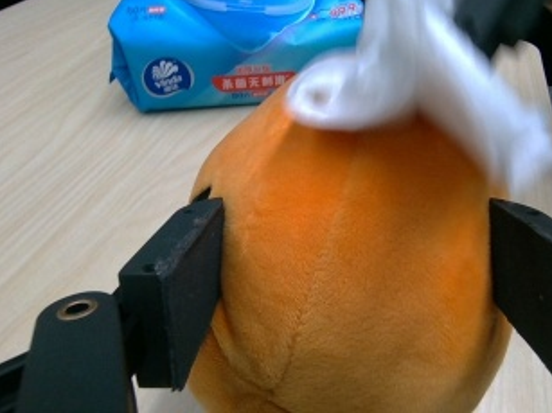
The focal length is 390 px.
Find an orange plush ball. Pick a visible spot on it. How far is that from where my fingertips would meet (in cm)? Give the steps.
Where the fingertips would meet: pixel (353, 223), depth ≈ 11.4 cm
Orange plush ball: pixel (360, 327), depth ≈ 7.7 cm
Forward = object depth − fingertip depth = 7.7 − 11.4 = -3.7 cm
Right of the fingertips ≈ -0.2 cm
Down from the fingertips ≈ 1.8 cm
Distance = √(forward² + right² + down²) = √((-3.7)² + (-0.2)² + 1.8²) = 4.1 cm
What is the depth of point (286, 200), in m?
0.08
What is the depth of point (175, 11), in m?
0.27
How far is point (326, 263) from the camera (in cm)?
7.8
